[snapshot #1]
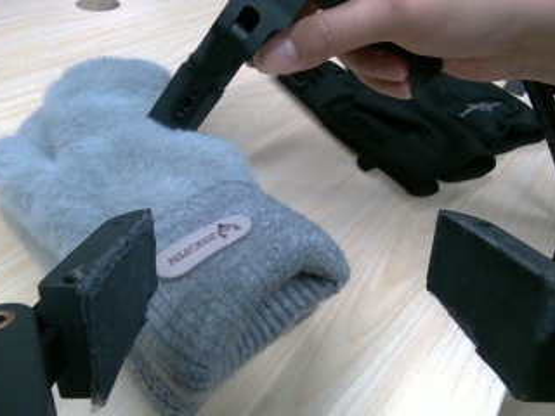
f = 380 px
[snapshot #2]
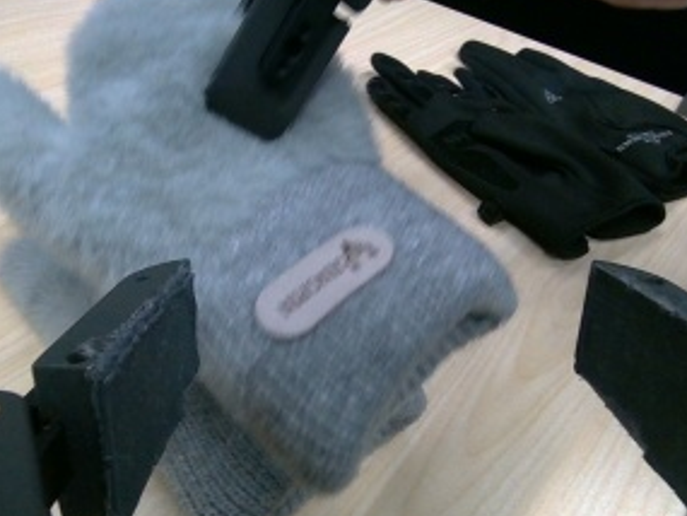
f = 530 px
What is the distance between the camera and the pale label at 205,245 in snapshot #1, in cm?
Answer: approx. 13.0 cm
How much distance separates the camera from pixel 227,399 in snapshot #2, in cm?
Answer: approx. 12.0 cm
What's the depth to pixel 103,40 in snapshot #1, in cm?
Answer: approx. 36.9 cm
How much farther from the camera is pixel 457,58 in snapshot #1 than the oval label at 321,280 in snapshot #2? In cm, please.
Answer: 6.0 cm
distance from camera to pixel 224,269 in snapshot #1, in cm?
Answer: approx. 12.5 cm
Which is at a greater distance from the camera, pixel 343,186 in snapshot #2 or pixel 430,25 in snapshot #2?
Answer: pixel 430,25 in snapshot #2
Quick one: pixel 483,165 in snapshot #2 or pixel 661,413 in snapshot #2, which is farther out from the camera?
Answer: pixel 483,165 in snapshot #2
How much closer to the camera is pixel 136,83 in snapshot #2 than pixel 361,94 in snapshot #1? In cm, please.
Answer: 18.9 cm
